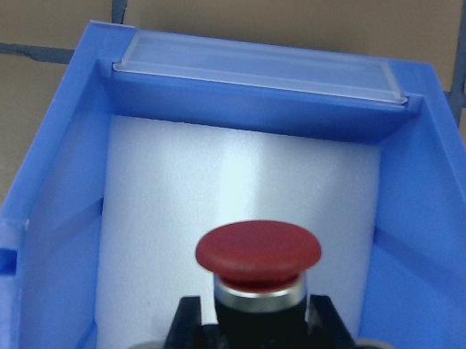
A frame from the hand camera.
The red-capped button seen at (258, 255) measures 44 mm across.
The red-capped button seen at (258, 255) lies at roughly 141 mm from the camera.
